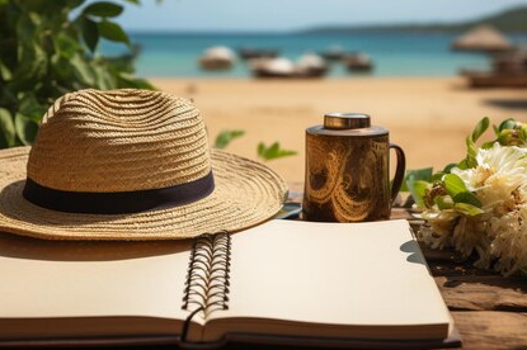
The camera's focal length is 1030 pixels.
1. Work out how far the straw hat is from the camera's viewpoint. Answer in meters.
1.049
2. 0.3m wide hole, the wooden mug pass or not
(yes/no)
yes
